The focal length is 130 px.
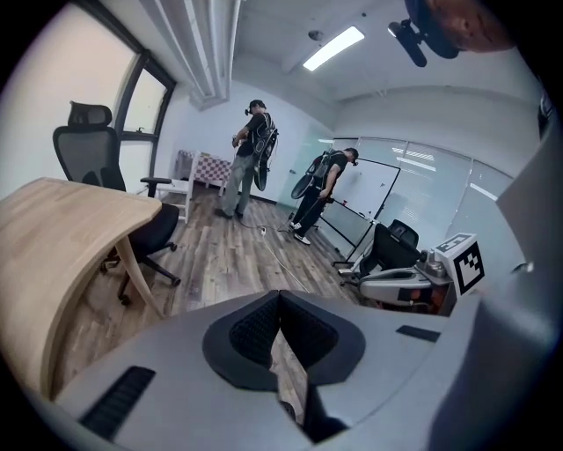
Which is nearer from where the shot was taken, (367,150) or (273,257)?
(273,257)

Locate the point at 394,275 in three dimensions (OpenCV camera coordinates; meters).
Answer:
(0.205, 0.084, 0.183)

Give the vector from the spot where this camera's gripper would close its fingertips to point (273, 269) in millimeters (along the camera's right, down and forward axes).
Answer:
(-60, 378, 1234)

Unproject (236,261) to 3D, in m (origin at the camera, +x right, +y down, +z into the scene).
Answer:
(-0.412, 0.330, 1.253)

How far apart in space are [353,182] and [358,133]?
4.016 ft

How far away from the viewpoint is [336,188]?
7.163 ft

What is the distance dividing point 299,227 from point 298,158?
5.735 feet

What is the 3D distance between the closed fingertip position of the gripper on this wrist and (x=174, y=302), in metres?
0.996

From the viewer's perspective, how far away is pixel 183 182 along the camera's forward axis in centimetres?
138.4

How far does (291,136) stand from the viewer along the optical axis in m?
2.528

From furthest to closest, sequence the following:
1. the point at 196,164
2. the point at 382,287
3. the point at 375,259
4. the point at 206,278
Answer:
the point at 196,164 → the point at 375,259 → the point at 206,278 → the point at 382,287

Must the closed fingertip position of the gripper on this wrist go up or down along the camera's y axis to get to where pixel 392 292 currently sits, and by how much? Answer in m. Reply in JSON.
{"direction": "down", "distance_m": 0.032}

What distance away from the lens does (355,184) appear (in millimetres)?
1838

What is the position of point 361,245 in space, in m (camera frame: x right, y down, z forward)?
(1.164, 0.246, 1.661)

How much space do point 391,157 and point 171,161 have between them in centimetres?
345.7

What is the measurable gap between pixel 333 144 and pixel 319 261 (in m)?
2.656

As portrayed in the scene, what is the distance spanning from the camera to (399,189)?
1.279 meters

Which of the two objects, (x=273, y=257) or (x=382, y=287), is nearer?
(x=382, y=287)

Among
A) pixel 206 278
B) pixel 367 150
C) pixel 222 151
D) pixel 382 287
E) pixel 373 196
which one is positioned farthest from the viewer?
pixel 222 151

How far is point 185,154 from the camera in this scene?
5.860 feet

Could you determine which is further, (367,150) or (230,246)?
(367,150)

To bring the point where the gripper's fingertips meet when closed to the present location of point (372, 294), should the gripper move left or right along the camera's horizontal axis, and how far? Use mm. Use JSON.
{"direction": "right", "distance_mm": 127}

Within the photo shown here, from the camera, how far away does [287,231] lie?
7.368 ft

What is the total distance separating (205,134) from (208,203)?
1431 mm

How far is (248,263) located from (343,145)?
2.936 m

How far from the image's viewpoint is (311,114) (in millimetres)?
2378

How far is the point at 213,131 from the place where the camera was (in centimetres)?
210.4
